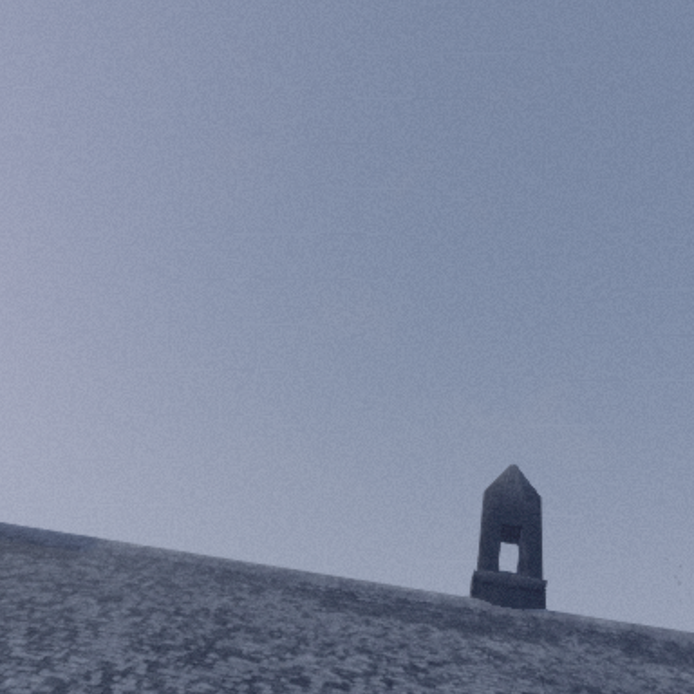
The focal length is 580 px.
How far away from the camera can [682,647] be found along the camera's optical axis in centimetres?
1296

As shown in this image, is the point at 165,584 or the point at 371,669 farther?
the point at 165,584

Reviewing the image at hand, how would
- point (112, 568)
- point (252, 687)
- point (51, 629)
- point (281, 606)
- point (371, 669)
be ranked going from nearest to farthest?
point (252, 687) → point (371, 669) → point (51, 629) → point (281, 606) → point (112, 568)

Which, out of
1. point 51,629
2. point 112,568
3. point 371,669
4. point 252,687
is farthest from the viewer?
point 112,568

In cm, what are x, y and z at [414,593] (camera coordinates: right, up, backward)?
(187, -624, -1490)

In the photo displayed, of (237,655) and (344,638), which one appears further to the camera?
(344,638)

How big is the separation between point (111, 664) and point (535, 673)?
8339 mm

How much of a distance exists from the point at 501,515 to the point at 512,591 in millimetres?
2050

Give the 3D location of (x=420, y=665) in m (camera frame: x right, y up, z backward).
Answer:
(1.62, -6.51, -12.08)

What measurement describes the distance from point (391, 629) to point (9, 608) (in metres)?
8.20

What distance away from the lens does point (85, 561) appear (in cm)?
1614

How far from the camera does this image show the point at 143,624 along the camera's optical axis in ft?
43.1

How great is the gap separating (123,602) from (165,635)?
1.82m

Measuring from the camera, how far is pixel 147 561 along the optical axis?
1634cm

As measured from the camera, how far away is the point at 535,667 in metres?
12.2

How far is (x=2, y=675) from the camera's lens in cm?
1127

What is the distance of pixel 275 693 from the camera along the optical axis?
11.0 metres

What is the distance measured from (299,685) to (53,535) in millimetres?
9637

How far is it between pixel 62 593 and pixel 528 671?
34.5 feet

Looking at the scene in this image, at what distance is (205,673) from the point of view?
11.5 metres

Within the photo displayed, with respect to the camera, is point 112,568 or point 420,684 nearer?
point 420,684

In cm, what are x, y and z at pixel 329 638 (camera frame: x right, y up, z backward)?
(-23, -629, -1295)

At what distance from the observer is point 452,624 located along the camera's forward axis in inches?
547
